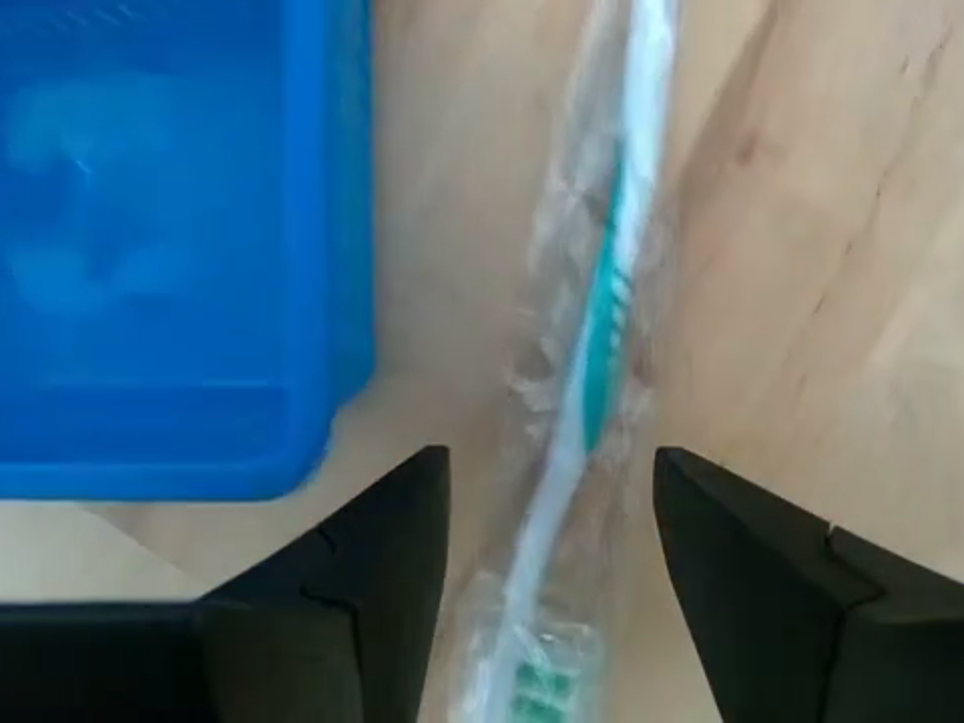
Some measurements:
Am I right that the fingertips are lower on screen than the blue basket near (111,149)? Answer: Yes.
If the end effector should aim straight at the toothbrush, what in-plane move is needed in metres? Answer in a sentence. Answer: Slide 0.017 meters right and 0.069 meters up.
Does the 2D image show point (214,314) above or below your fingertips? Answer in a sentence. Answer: Point (214,314) appears above the fingertips in the 2D image.
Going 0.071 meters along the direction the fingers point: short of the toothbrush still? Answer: No
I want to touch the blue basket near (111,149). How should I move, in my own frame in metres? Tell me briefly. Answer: 0.088 meters left, 0.052 meters up and 0.041 meters forward, gripper frame.
